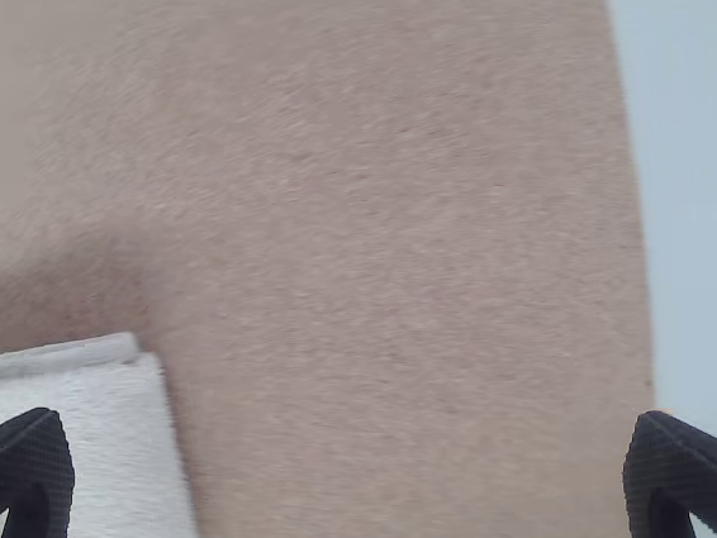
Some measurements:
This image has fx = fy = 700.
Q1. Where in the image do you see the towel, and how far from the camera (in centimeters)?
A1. <120, 469>, 24 centimetres

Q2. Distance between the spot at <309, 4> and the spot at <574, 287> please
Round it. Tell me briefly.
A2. The spot at <309, 4> and the spot at <574, 287> are 15 centimetres apart.

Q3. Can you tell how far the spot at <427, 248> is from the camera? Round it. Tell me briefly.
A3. In this image, the depth of the spot at <427, 248> is roughly 25 centimetres.

